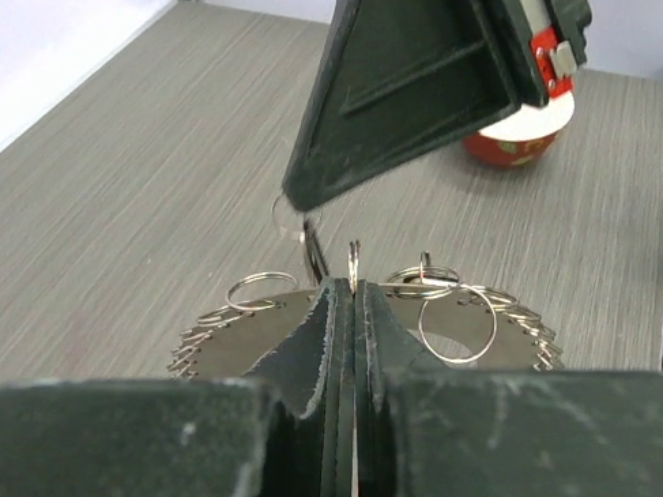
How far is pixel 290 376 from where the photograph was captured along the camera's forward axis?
3.21 inches

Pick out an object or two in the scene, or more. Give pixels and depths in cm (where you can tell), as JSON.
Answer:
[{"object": "red-and-white cup", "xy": [516, 140], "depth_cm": 45.5}, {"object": "keyring", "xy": [245, 305]}]

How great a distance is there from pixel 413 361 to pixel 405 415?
55 millimetres

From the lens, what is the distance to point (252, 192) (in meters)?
0.540

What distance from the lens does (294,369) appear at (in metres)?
0.084

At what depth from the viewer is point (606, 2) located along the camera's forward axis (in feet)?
1.922

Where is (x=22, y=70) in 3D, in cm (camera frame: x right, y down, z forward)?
(-36.9, -21.4, 64.9)

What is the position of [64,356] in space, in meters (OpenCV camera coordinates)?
(-0.216, 0.087, 0.450)

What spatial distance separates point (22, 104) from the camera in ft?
2.167

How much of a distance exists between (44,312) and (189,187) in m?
0.175

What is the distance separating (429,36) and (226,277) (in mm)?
354

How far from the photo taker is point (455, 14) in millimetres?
156

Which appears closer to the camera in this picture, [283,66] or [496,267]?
[496,267]

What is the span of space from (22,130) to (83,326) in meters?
0.314

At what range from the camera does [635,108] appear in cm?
55.4

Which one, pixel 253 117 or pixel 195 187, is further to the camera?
pixel 253 117

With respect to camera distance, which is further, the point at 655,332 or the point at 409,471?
the point at 655,332

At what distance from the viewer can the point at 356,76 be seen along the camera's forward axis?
164 millimetres
